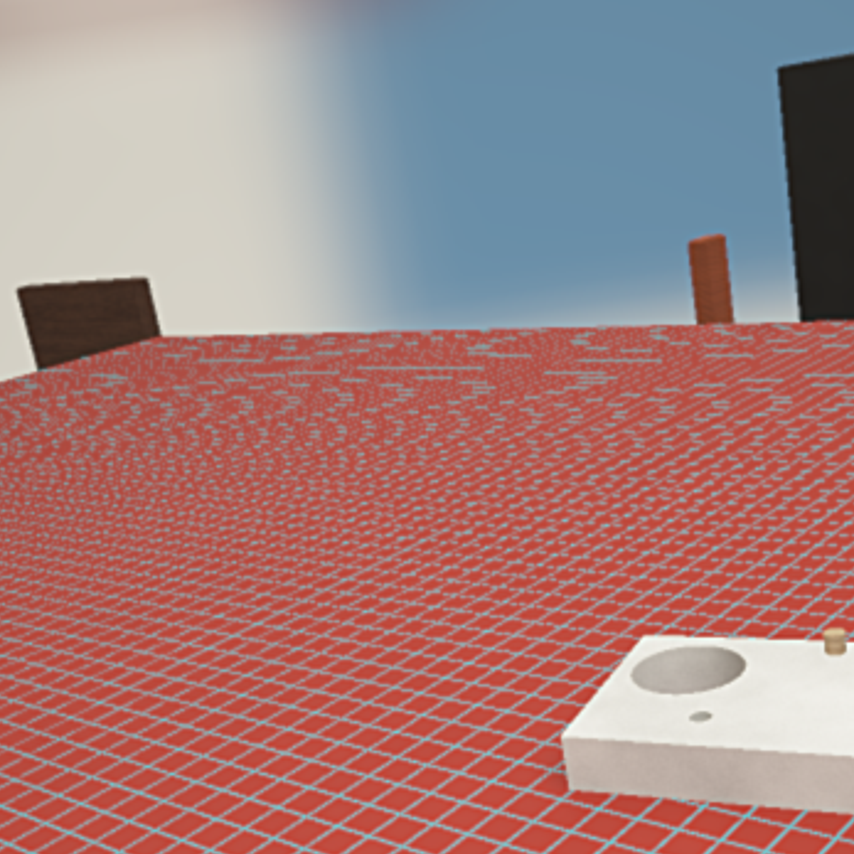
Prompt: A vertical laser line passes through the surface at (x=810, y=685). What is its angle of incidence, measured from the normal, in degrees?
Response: 0

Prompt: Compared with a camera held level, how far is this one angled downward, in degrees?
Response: 13

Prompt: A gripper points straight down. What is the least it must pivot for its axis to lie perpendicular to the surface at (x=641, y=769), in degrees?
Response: 90

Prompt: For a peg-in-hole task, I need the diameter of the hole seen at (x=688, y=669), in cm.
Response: 4.0

